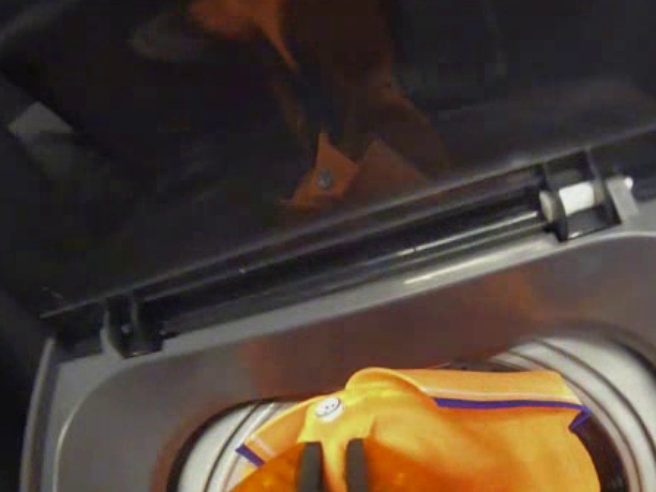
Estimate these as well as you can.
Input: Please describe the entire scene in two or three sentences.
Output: The photograph looks down at an open appliance resembling a top-loading washing machine, with a dark, glossy lid raised on hinges above a grey rim. An orange fabric item with dark blue or purple trim lies across the round opening. The gripper's fingers are visible at the bottom edge, in front of the fabric.
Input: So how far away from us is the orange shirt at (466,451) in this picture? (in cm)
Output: It's about 12.4 centimetres away.
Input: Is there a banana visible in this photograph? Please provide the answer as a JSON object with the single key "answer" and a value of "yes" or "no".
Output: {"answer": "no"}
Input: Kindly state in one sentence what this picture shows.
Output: The picture shows an orange garment with dark blue or purple trim at the round opening of what appears to be a top-loading washing machine, with a gripper positioned in front of it.
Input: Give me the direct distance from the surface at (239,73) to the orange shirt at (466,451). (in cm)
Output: About 20.6 centimetres.
